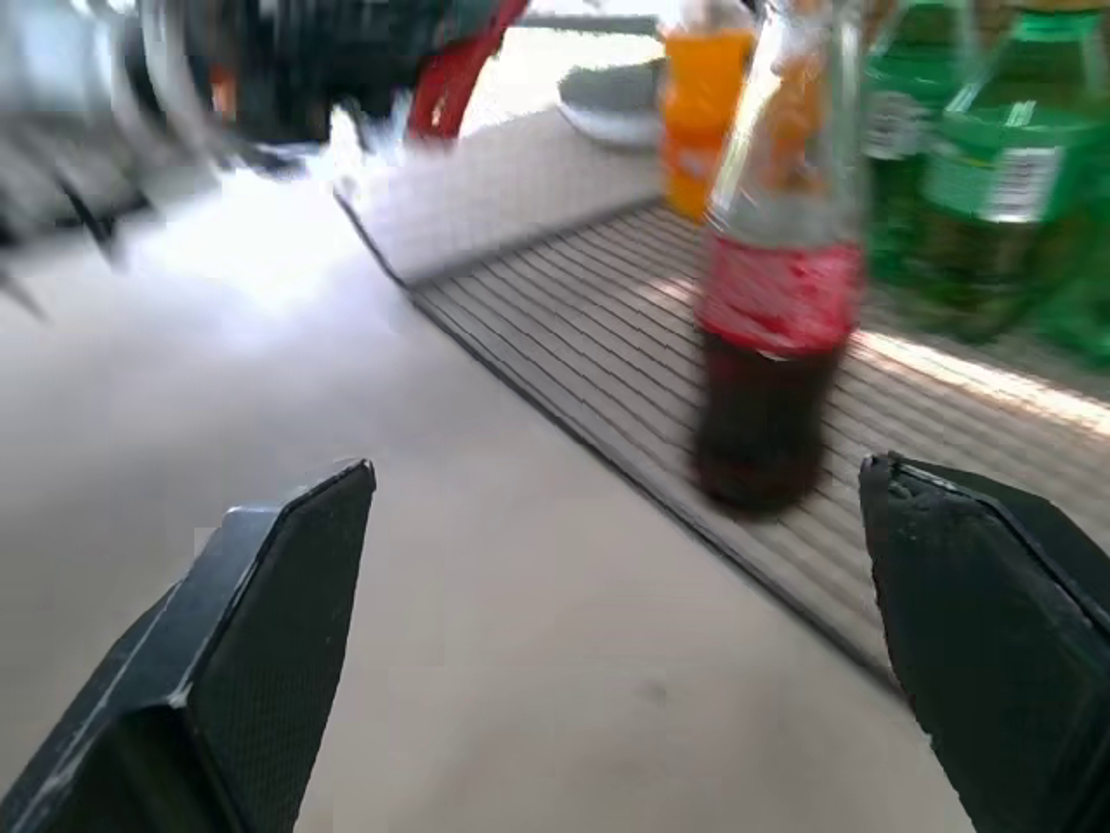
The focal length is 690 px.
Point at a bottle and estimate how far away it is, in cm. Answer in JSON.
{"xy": [776, 316], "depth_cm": 21.6}
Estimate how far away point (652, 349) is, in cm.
36.1
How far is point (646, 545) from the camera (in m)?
0.256
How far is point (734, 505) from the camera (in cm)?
26.7
